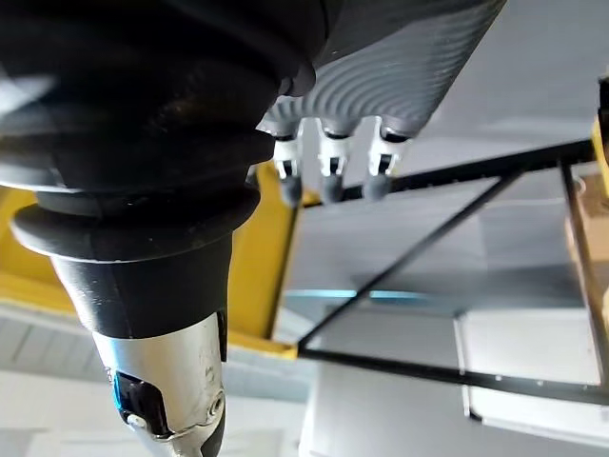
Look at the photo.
estimated 3D distance, the point at (189, 422) to the point at (165, 316): 3.6 centimetres.
camera depth of the point at (164, 359): 7.3 centimetres.
the point at (160, 390) depth estimate: 7.7 centimetres.
nearest to cam (the point at (73, 117)|the point at (189, 422)): The point at (73, 117).
extra camera distance the point at (459, 369) compared to the point at (165, 316): 47.0 centimetres.
the point at (472, 26) range from camera: 7.3 centimetres.
